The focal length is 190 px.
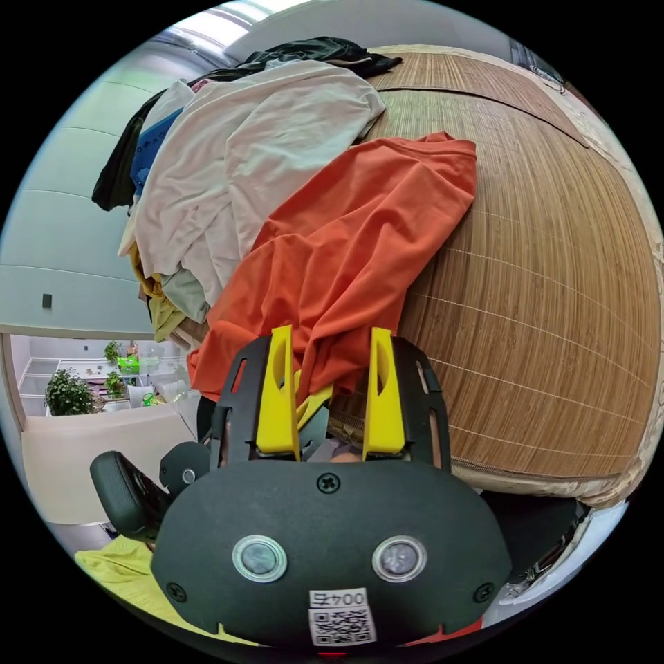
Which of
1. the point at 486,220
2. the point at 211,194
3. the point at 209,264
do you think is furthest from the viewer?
the point at 209,264

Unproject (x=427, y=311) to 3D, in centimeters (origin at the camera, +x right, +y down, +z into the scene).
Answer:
(11.4, -3.2, 21.8)

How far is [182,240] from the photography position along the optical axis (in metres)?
0.293

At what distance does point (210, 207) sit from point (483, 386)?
0.507m

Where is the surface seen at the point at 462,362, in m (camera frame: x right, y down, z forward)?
(0.152, 0.029, 0.198)

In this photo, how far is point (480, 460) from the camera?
0.172 m

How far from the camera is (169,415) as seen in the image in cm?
183.1

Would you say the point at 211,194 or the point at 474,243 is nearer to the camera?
the point at 474,243

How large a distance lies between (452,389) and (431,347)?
0.057 meters

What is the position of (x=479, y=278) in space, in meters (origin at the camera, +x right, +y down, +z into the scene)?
(0.179, -0.073, 0.191)

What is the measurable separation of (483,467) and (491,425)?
0.062 m

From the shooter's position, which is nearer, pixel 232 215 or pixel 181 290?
pixel 232 215

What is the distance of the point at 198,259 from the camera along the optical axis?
1.059 ft

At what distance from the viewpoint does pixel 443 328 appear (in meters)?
0.209

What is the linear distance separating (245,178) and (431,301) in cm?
34.7

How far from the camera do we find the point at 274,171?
0.788 ft

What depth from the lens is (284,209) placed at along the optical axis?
25.5 cm

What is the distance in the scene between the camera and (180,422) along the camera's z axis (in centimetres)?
181.6

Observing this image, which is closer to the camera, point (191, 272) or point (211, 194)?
point (211, 194)

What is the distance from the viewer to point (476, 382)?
18.8 cm

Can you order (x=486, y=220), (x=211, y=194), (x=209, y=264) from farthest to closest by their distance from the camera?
(x=209, y=264) → (x=211, y=194) → (x=486, y=220)

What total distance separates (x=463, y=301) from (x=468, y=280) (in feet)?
0.095

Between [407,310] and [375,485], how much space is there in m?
0.214
